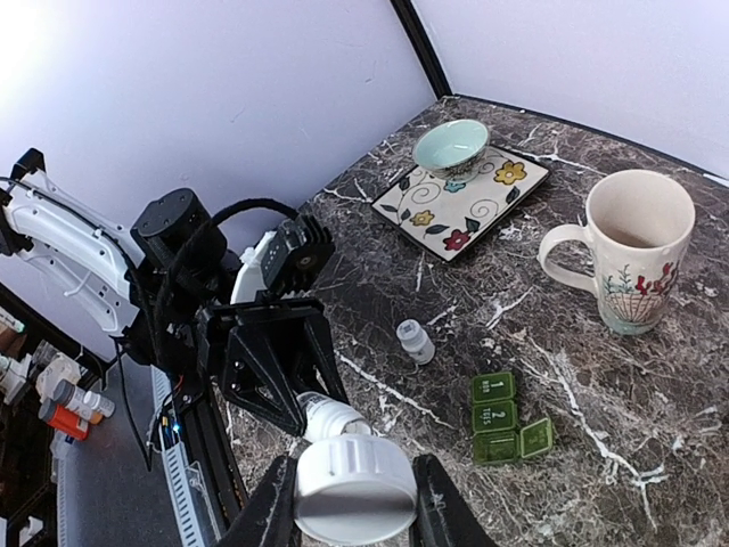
[request] Depth estimate for pixel (x=418, y=359), please. Answer in centimetres.
[reply] 41.2 cm.
[request] Depth estimate for the cap seen at (x=355, y=489), please. Answer in centimetres.
[reply] 7.3 cm.
[request] Depth estimate for pixel (x=313, y=262), please. Answer in centimetres.
[reply] 25.3 cm.
[request] Depth estimate for pixel (x=261, y=161), please. Answer in centimetres.
[reply] 73.7 cm.
